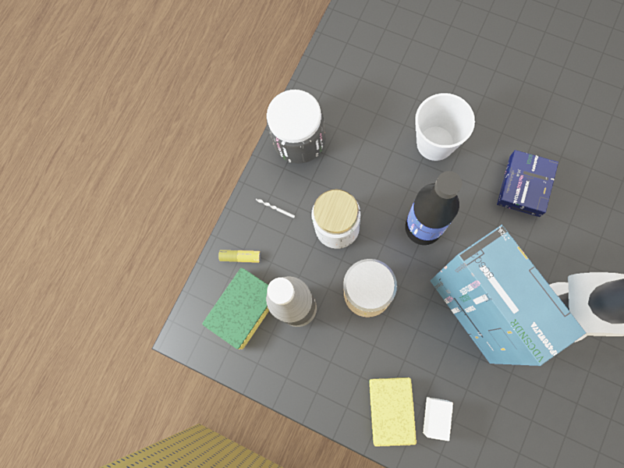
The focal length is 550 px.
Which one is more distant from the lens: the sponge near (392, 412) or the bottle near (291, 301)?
the sponge

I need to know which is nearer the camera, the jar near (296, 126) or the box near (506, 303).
the box

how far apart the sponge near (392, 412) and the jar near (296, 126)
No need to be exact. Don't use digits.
forty-four centimetres

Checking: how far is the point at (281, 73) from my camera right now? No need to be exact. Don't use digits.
one hundred seventy-three centimetres

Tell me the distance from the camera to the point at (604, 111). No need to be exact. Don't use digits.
ninety-one centimetres

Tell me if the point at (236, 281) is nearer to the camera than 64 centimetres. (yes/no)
no

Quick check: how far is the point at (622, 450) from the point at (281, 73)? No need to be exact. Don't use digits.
one hundred thirty-six centimetres

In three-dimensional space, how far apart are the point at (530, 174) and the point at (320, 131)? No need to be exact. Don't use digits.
thirty-four centimetres

